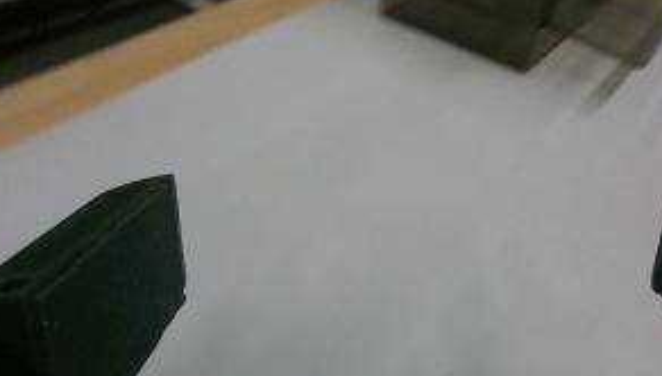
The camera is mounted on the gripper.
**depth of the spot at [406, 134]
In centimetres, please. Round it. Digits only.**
29

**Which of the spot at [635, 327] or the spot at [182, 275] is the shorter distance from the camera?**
spot at [182, 275]

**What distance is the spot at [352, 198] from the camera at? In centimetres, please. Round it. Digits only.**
26

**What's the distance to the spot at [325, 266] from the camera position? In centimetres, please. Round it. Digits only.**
23

